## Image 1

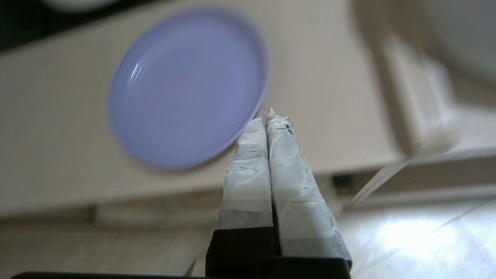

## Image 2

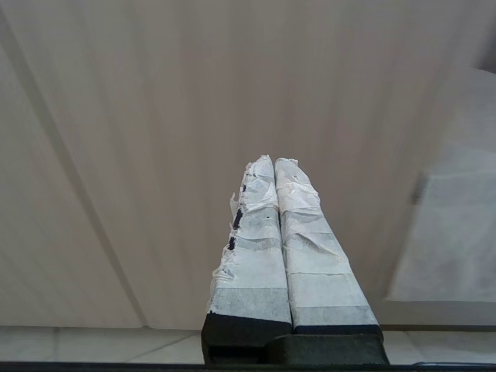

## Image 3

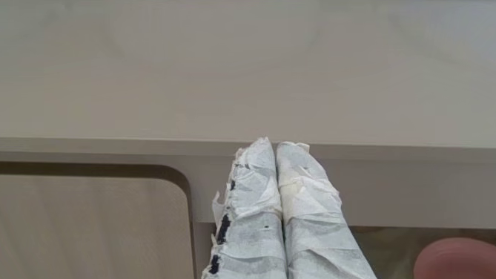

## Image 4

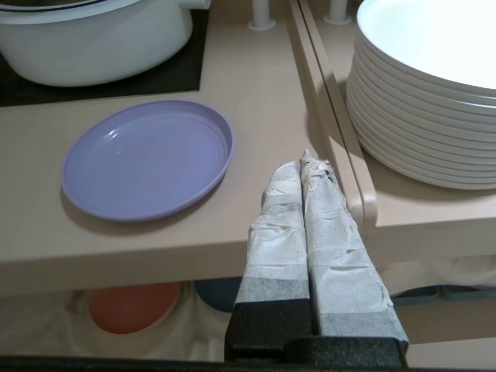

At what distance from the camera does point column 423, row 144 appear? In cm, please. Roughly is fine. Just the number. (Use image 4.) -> 30
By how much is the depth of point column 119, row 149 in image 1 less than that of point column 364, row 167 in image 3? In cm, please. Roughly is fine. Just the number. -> 5
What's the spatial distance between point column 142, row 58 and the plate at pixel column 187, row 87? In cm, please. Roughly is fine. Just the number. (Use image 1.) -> 8
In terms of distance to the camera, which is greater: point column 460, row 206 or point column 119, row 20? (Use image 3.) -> point column 119, row 20
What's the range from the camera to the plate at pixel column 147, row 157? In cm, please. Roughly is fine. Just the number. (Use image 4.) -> 41
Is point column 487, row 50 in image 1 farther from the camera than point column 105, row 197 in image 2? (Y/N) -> N
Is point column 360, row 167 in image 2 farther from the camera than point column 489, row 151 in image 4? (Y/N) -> Y
